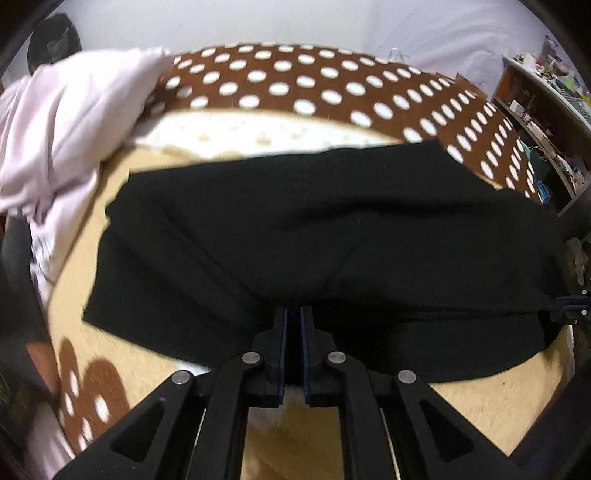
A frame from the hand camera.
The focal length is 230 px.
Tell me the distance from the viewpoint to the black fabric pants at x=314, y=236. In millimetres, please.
The distance from the camera to the black fabric pants at x=314, y=236 is 150 millimetres.

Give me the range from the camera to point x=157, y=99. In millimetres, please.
In camera coordinates, point x=157, y=99 has a depth of 230 millimetres.

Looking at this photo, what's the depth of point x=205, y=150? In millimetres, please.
Point x=205, y=150 appears at a camera distance of 198 millimetres.

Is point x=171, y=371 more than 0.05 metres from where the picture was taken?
Yep

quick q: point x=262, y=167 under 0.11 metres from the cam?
Nope

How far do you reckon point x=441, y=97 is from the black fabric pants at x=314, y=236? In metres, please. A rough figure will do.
As the crow flies, point x=441, y=97 to the black fabric pants at x=314, y=236 is 0.35 metres.

